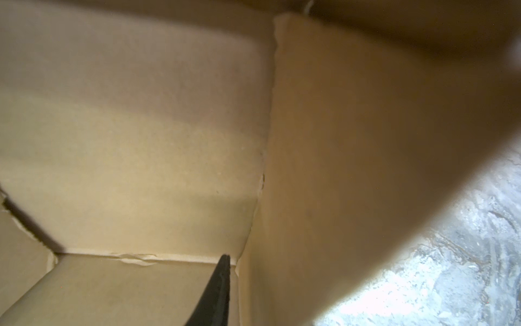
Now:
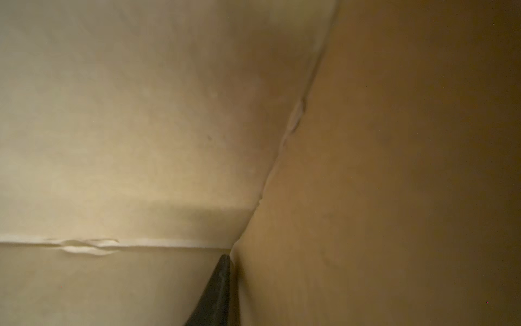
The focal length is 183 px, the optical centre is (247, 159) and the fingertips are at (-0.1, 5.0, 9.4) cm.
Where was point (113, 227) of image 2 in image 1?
[153, 245]
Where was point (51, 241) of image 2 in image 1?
[113, 254]
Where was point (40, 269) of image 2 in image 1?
[107, 273]
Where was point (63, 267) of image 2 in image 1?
[121, 273]
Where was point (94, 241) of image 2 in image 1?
[140, 255]
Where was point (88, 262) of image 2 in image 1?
[137, 269]
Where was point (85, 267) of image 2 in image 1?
[135, 273]
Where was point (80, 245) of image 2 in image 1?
[132, 258]
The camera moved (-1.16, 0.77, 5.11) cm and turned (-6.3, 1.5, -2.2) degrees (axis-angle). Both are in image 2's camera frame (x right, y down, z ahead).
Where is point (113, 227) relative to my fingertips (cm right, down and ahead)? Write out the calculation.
Match in image 1: (153, 245)
Lens distortion: small
Corrected for the turn = (153, 245) rotated by (6.3, -1.5, 2.2) degrees = (148, 219)
Parallax in x = 148 − 113 = 35 px
Pixels from centre = 148 − 247 = -99 px
Depth = (focal length × move right − pixels from centre × move ahead) / parallax = (183 × (-1.16) − (-99) × 5.11) / 35 = (-212.28 − (-505.89)) / 35 = 293.61 / 35 = 8.4 cm
Right of the camera ≈ -6.2 cm
Down from the camera ≈ 2.9 cm
From the fingertips = (right, down, depth) − fingertips = (-6.2, 2.9, 8.4) − (-0.1, 5.0, 9.4) = (-6.1, -2.1, -1.0) cm
If I closed now, would that point be between the fingertips? no
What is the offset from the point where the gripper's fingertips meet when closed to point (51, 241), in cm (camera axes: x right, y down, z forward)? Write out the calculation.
Match in image 1: (113, 254)
Lens distortion: small
Corrected for the turn = (113, 254) rotated by (6.3, -1.5, 2.2) degrees = (109, 226)
Parallax in x = 109 − 51 = 58 px
Pixels from centre = 109 − 247 = -138 px
Depth = (focal length × move right − pixels from centre × move ahead) / parallax = (183 × (-1.16) − (-138) × 5.11) / 58 = (-212.28 − (-705.18)) / 58 = 492.9 / 58 = 8.5 cm
Right of the camera ≈ -9.2 cm
Down from the camera ≈ 3.6 cm
From the fingertips = (right, down, depth) − fingertips = (-9.2, 3.6, 8.5) − (-0.1, 5.0, 9.4) = (-9.1, -1.4, -0.9) cm
If I closed now, would that point be between the fingertips? no
